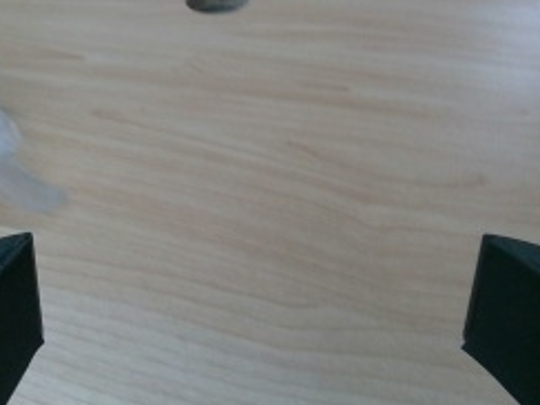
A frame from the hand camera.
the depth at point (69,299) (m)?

0.195 metres.

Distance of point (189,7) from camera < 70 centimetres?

Yes.

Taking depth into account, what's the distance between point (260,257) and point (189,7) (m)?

0.239 metres.

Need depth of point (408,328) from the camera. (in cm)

19.6 centimetres.

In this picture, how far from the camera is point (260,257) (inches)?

8.5 inches.

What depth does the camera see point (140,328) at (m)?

0.189 metres.

